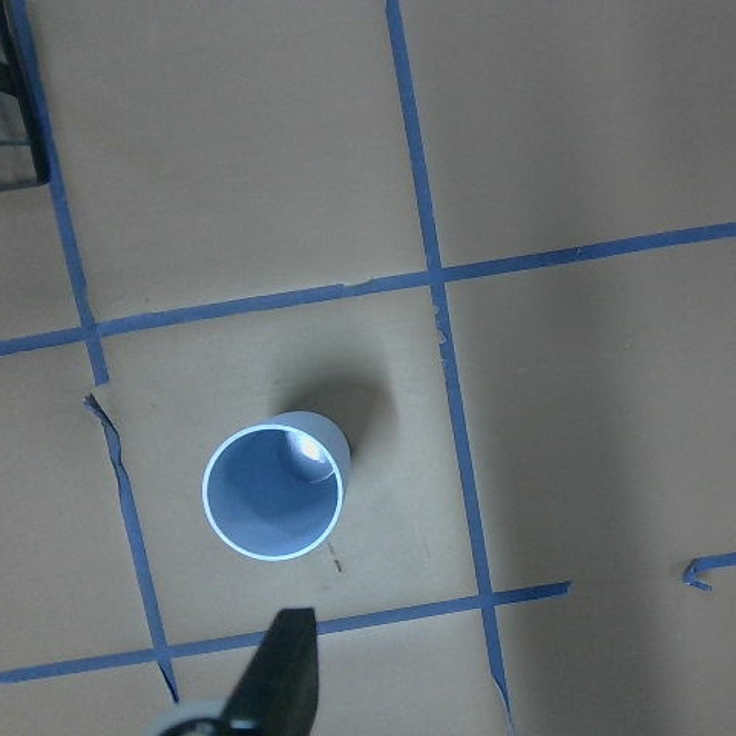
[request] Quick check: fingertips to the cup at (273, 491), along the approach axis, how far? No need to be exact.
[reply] 32 centimeters forward.
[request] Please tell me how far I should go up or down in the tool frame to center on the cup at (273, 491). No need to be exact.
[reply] It's 6 centimeters down in the gripper's frame.
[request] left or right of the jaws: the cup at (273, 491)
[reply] I'm going with left.
